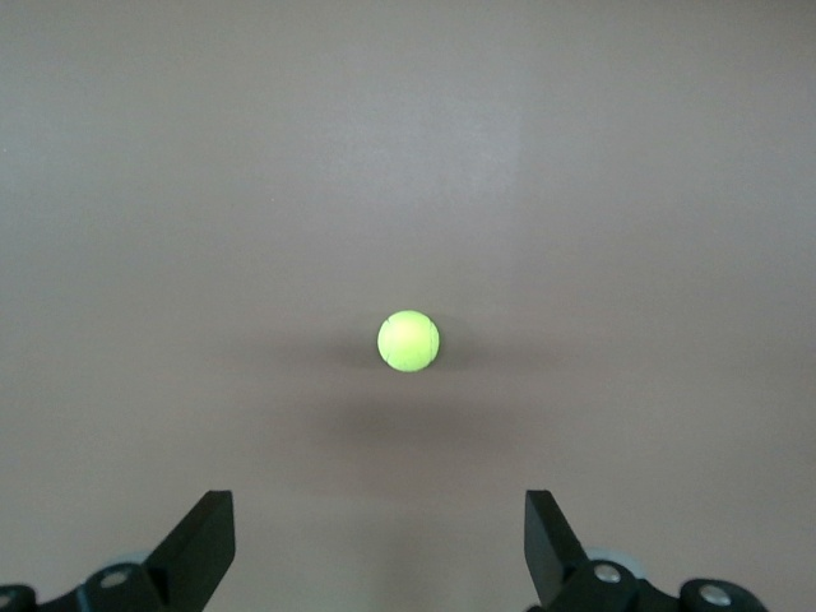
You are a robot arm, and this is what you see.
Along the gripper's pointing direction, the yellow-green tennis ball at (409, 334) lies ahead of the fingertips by 35.7 centimeters.
